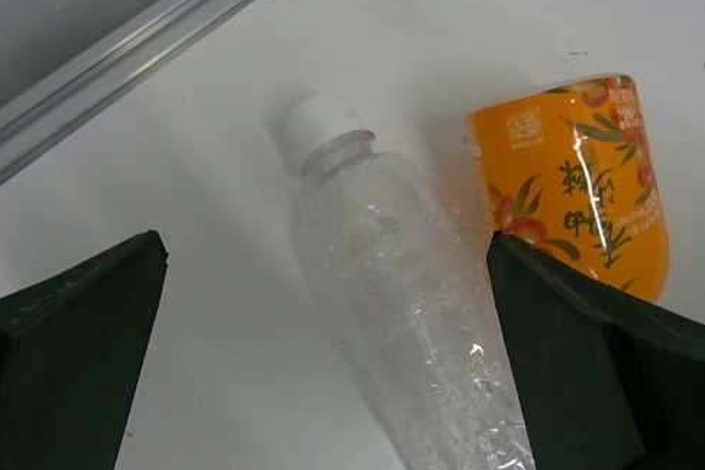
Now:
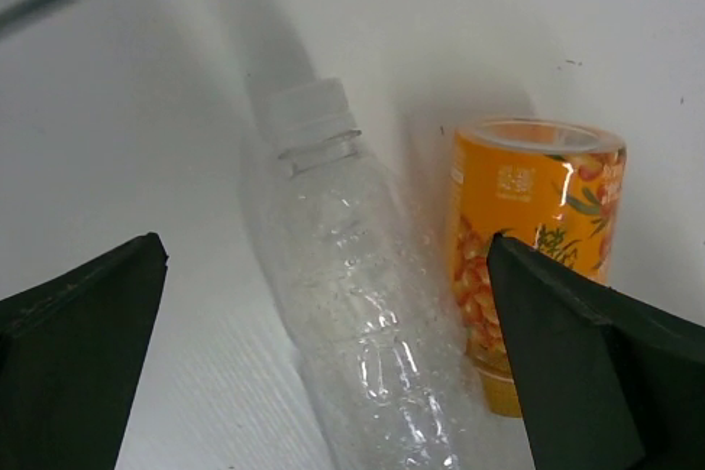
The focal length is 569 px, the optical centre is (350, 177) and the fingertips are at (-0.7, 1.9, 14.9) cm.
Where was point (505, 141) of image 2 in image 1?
[510, 99]
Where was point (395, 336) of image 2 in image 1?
[443, 308]
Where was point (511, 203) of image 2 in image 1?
[528, 149]
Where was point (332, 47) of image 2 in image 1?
[345, 84]
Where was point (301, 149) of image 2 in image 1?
[318, 154]
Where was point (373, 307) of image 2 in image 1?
[414, 283]
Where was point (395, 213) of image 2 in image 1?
[421, 196]
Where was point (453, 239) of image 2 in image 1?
[487, 211]
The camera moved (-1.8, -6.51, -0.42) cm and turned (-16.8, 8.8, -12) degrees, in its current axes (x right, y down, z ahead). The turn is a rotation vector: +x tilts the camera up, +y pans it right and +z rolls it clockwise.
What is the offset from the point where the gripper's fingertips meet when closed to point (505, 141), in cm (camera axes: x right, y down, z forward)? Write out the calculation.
In image 1: (510, 99)
Lens distortion: small
Without the rotation = (510, 99) rotated by (16.8, -8.8, 12) degrees = (459, -48)
Disparity in y = -48 - 141 = -189 px
Pixels from centre = -48 - 177 = -225 px
Depth = (focal length * move down - pixels from centre * move ahead) / disparity = (569 * (-6.51) - (-225) * (-0.42)) / (-189) = (-3704.19 - 94.5) / (-189) = -3798.69 / (-189) = 20.1 cm
Right of the camera = (x - centre x) * depth / focal length = (505 - 350) * 20.1 / 569 = 5.5 cm
Down from the camera = (y - centre y) * depth / focal length = (141 - 177) * 20.1 / 569 = -1.3 cm
Offset = (right, down, depth) - fingertips = (5.5, -1.3, 20.1) - (-0.7, 1.9, 14.9) = (6.2, -3.2, 5.2) cm
Between the fingers? no
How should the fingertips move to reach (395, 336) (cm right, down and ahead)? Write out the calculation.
In image 1: (443, 308)
Lens distortion: small
Without the rotation = (443, 308) rotated by (16.8, -8.8, 12) degrees = (343, 146)
Disparity in y = 146 - 336 = -190 px
Pixels from centre = 146 - 177 = -31 px
Depth = (focal length * move down - pixels from centre * move ahead) / disparity = (569 * (-6.51) - (-31) * (-0.42)) / (-190) = (-3704.19 - 13.02) / (-190) = -3717.21 / (-190) = 19.6 cm
Right of the camera = (x - centre x) * depth / focal length = (395 - 350) * 19.6 / 569 = 1.6 cm
Down from the camera = (y - centre y) * depth / focal length = (336 - 177) * 19.6 / 569 = 5.5 cm
Offset = (right, down, depth) - fingertips = (1.6, 5.5, 19.6) - (-0.7, 1.9, 14.9) = (2.3, 3.6, 4.7) cm
Between the fingers? no
